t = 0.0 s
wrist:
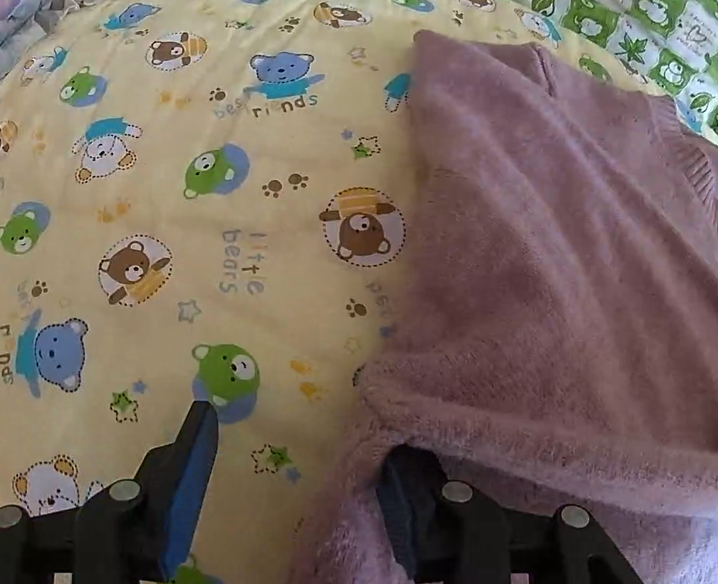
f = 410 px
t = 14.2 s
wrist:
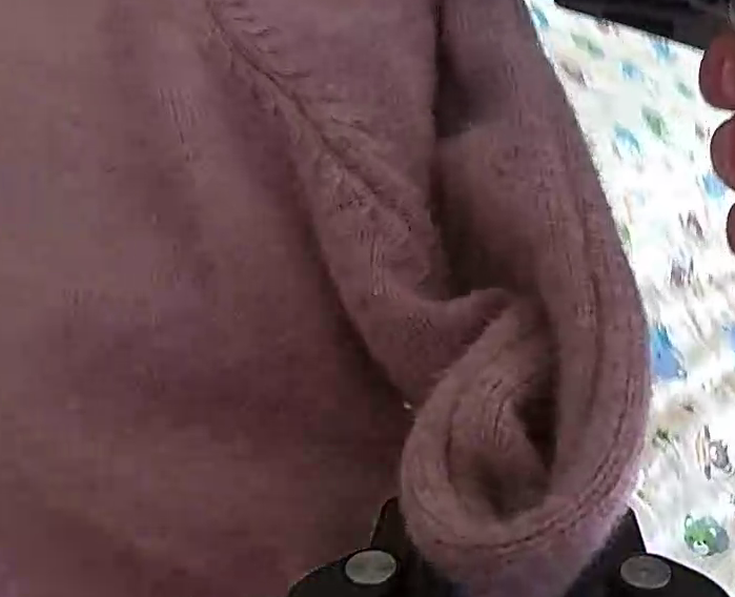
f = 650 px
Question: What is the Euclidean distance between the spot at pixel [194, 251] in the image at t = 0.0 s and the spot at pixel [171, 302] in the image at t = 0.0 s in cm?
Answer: 3.5 cm or so.

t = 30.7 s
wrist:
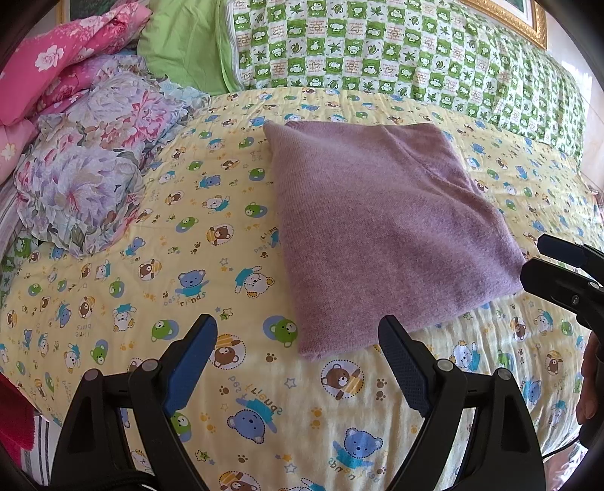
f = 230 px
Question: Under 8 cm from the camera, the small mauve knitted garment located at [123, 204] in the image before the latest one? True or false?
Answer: False

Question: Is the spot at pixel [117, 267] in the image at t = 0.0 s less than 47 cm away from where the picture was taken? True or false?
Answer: True

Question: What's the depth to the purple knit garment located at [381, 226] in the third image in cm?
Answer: It's about 16.0 cm away.

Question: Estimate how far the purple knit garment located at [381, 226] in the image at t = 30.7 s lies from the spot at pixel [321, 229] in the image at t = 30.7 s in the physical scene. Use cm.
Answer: Approximately 4.4 cm.

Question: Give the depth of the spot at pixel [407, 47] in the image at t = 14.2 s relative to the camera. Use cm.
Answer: I'd say 15.2 cm.

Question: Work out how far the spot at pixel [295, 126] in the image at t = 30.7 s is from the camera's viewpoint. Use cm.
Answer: The depth is 29.6 cm.

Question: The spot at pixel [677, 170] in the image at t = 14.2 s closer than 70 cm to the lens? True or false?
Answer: True

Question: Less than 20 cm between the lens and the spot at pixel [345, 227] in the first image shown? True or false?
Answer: False

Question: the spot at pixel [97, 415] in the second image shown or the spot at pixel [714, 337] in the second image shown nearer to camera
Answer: The spot at pixel [97, 415] in the second image shown sits closer.

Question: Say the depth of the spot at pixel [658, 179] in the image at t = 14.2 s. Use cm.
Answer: 34.6 cm from the camera.

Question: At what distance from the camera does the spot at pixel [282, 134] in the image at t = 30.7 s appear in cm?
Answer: Depth: 24.0 cm.

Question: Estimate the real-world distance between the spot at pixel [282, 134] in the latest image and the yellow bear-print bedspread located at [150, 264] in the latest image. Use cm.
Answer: About 20.7 cm apart.

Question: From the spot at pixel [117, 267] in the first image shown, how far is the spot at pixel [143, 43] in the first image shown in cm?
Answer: roughly 22.2 cm

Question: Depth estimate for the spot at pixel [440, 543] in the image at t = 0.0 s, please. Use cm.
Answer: Roughly 6.6 cm.

